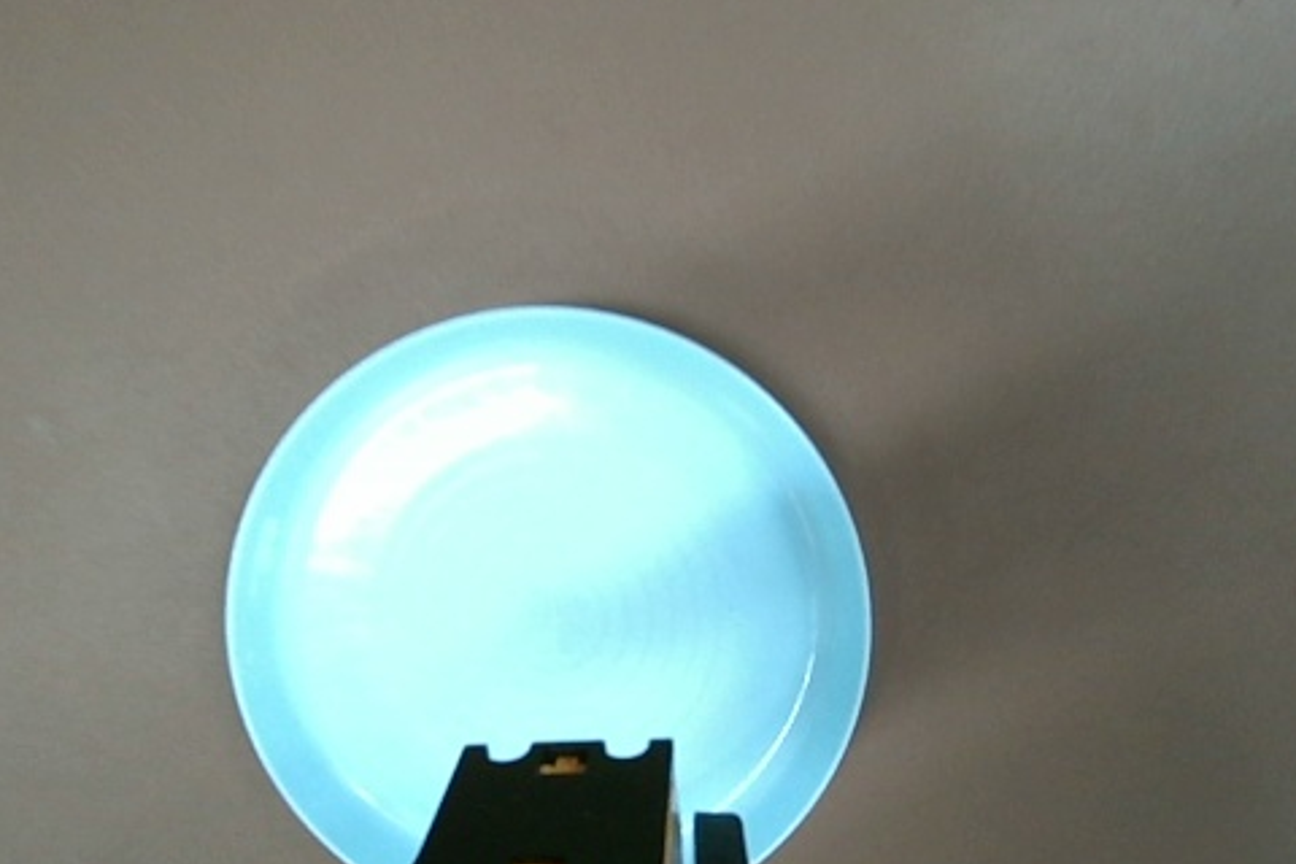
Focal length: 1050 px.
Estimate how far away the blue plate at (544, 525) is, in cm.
29.8
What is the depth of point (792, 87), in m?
0.293
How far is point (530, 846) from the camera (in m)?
0.128
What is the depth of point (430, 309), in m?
0.302
